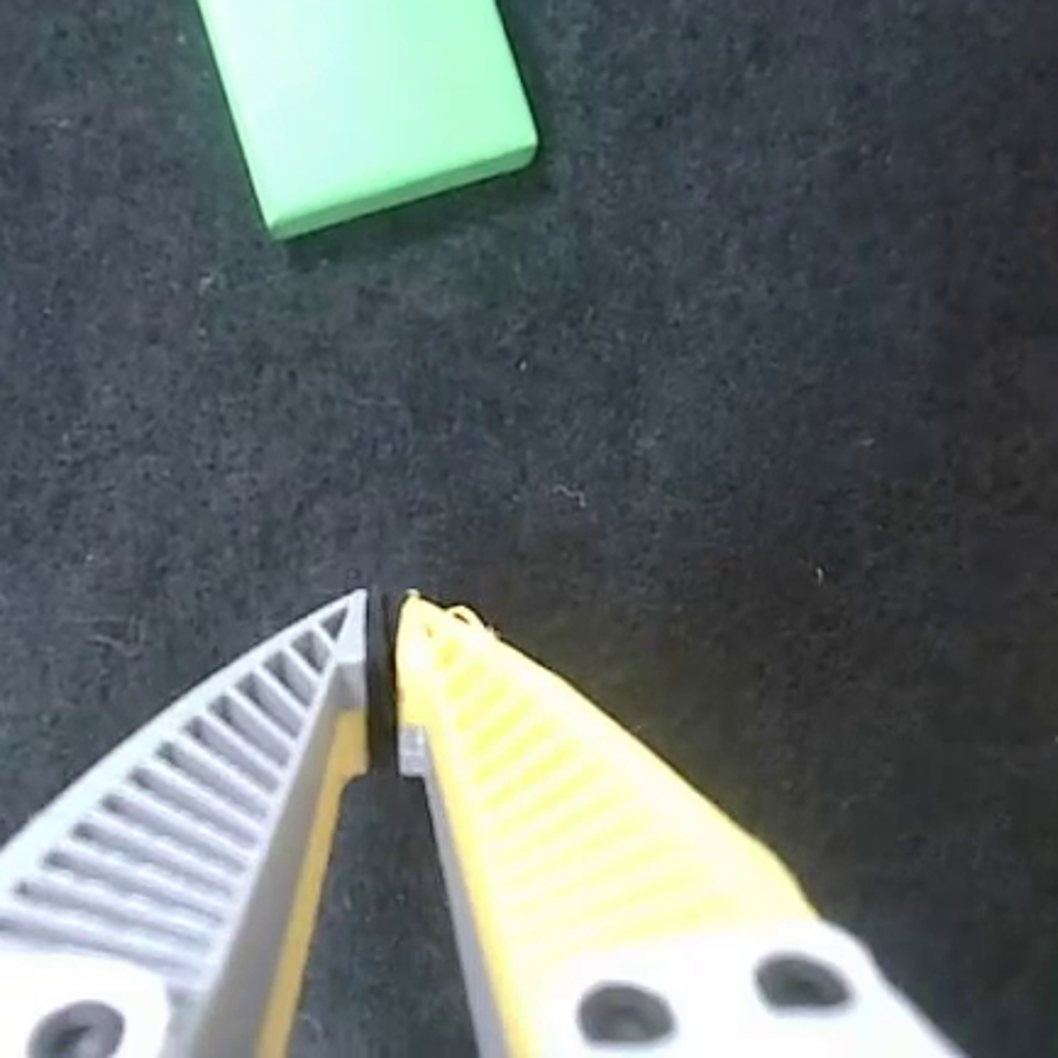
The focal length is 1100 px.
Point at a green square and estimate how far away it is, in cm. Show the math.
Pixel: (362, 57)
Edges: (229, 101), (498, 20)
Apparent size = sqrt((498 - 229)^2 + (101 - 20)^2) = 281 px
True size: about 3.8 cm
Depth = focal length * true size / apparent size = 1100 * 3.8 / 281 = 14.9 cm
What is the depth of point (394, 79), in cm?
14.9
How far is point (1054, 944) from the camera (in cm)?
14.9
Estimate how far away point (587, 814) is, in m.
0.10
